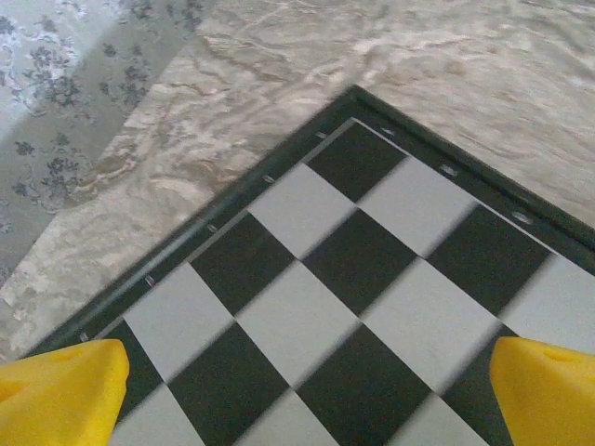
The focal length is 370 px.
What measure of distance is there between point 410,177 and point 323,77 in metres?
0.142

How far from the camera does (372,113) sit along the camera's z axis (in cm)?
20.8

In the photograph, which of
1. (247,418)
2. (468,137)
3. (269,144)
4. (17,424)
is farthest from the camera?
(269,144)

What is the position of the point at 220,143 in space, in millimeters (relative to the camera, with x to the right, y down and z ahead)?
(-60, -59, 270)

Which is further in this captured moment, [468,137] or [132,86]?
[132,86]

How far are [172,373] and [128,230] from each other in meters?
0.123

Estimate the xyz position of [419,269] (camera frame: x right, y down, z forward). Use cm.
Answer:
(5.2, 2.1, 16.2)

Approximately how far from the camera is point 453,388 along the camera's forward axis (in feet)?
0.456

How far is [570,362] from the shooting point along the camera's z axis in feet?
0.244

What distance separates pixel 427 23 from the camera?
0.294 meters

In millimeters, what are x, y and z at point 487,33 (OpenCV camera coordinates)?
(143, -146, 278)

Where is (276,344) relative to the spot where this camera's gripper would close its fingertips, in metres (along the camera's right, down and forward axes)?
(-0.012, 0.017, 0.065)

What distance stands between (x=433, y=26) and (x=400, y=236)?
21.3 cm

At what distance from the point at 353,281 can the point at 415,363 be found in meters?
0.042

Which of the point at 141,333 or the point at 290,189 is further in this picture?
the point at 290,189

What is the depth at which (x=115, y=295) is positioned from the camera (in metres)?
0.181

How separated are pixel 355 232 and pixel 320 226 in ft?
0.058

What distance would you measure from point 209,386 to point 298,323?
0.150ft

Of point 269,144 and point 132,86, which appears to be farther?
point 132,86

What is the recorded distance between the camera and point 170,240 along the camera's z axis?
19.1 cm

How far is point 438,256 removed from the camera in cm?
16.3

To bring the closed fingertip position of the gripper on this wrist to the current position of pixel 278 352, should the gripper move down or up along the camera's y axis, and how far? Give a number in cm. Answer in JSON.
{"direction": "down", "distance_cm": 2.0}

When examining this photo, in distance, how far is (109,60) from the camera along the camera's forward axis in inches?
13.12

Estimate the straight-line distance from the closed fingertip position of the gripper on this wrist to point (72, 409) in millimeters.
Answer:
52

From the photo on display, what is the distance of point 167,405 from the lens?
15.3cm

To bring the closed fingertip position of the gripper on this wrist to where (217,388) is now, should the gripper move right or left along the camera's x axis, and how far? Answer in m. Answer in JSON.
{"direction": "left", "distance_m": 0.037}

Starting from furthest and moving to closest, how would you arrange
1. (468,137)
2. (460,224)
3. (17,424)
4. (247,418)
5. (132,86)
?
(132,86)
(468,137)
(460,224)
(247,418)
(17,424)
